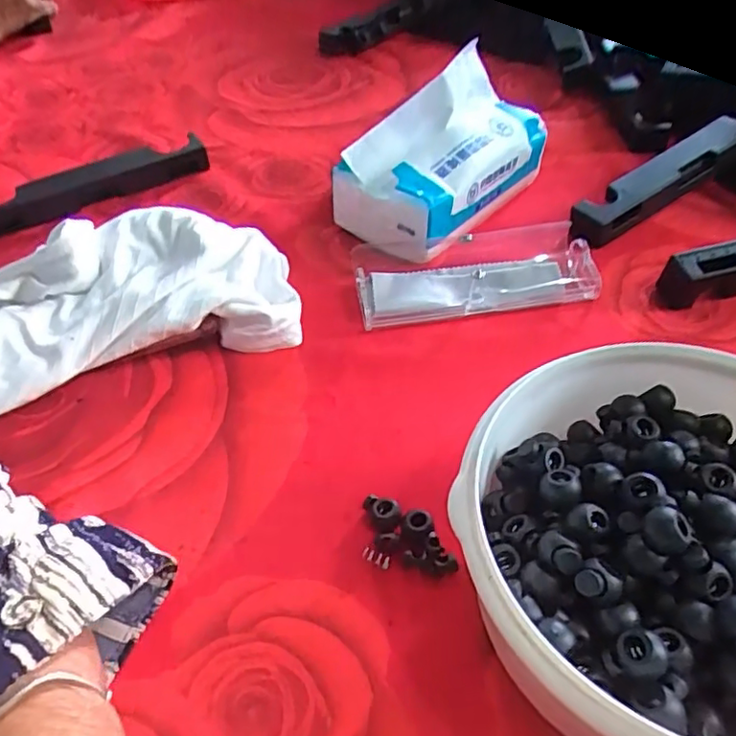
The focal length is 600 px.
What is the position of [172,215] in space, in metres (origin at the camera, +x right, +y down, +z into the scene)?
(-0.128, -0.100, 0.392)

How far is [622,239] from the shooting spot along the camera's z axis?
1.406 ft

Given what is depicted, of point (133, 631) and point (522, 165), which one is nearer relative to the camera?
point (133, 631)

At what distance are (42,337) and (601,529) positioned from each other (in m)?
0.312

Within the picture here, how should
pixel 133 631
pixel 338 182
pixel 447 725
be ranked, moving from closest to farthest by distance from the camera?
pixel 447 725
pixel 133 631
pixel 338 182

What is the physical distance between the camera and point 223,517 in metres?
0.301

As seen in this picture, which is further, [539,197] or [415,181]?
[539,197]

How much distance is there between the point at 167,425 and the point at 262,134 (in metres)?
0.367

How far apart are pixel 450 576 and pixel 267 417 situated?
5.31 inches

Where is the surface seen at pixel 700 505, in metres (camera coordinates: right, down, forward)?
(0.121, 0.050, 0.220)

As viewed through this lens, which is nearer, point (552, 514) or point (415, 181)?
point (552, 514)

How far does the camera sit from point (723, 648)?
19.5cm

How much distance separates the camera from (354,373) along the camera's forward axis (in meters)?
0.360

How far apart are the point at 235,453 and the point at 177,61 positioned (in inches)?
23.47

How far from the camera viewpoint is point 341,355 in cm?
37.2

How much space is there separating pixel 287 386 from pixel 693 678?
23.8 centimetres

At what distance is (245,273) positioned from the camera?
37.4 cm

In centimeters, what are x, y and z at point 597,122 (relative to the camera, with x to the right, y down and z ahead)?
(20.6, -22.1, 54.1)

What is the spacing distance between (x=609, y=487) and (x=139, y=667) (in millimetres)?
206

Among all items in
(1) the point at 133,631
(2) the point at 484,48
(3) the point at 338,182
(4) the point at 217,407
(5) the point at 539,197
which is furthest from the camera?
(2) the point at 484,48

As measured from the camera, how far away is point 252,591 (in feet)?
0.898

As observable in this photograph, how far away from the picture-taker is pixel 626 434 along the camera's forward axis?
0.253 m

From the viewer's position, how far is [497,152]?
1.387ft
